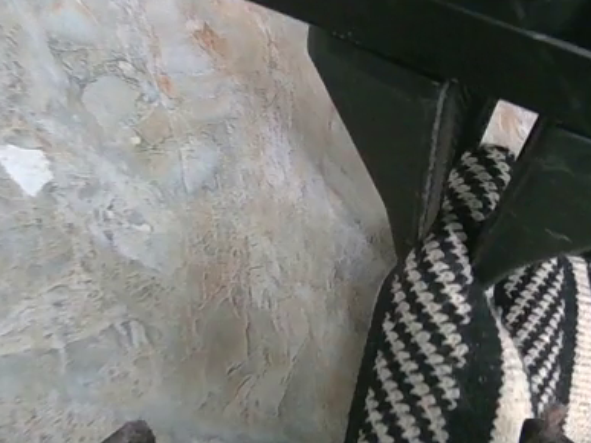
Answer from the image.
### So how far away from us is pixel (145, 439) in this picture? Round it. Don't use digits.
Four inches

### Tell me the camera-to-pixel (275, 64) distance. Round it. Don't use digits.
Six inches

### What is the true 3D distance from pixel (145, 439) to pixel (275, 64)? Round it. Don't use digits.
Four inches

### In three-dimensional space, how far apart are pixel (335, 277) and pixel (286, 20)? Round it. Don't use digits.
Three inches

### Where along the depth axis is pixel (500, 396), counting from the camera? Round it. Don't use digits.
Four inches

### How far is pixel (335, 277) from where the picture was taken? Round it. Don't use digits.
Six inches

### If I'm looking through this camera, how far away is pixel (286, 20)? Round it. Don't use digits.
Six inches

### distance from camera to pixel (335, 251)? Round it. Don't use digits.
Six inches

